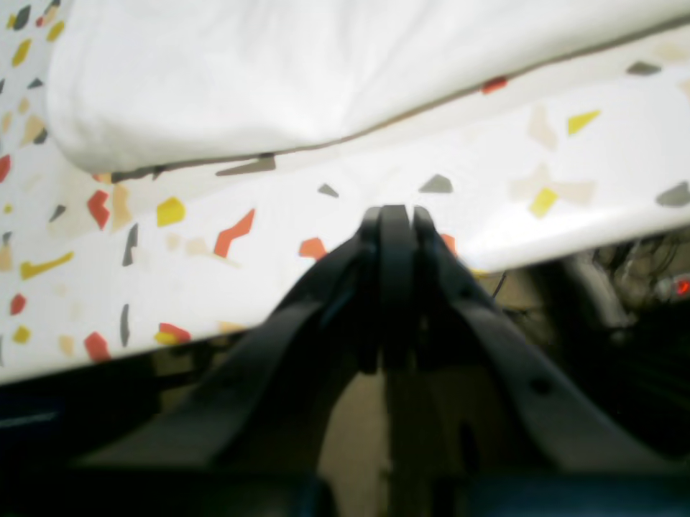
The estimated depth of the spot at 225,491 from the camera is 39mm.
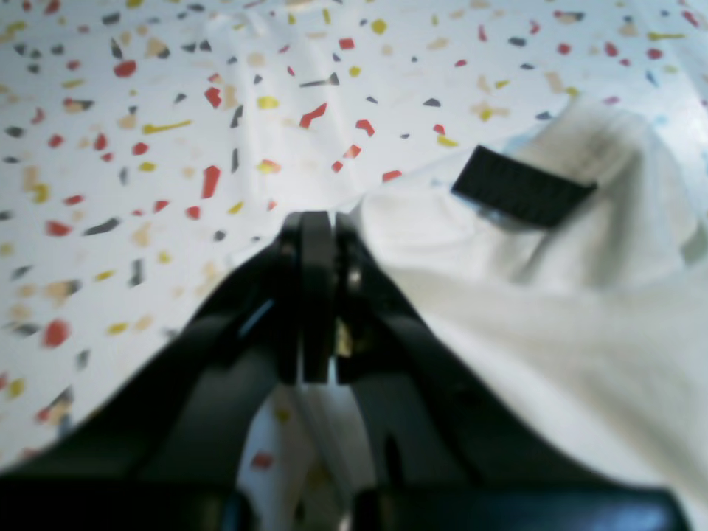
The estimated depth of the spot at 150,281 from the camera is 193mm.
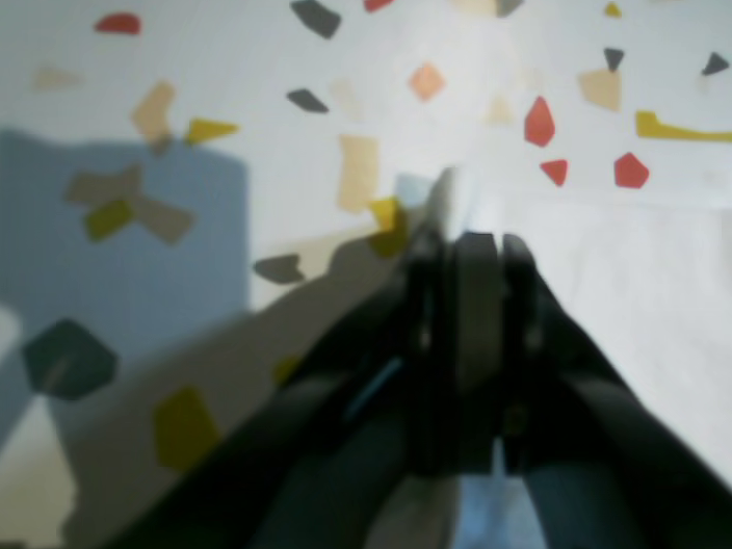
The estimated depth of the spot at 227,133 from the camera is 127mm.
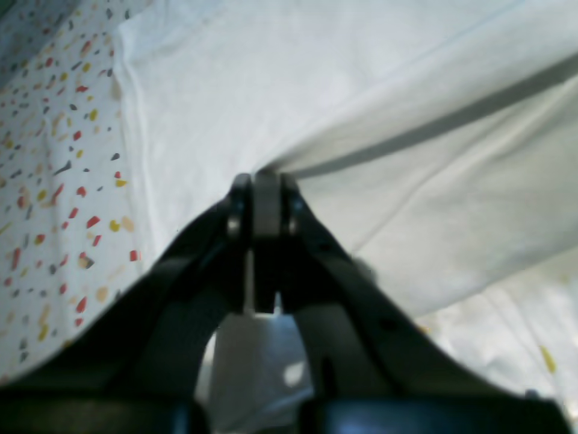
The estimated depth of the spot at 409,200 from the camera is 157mm.
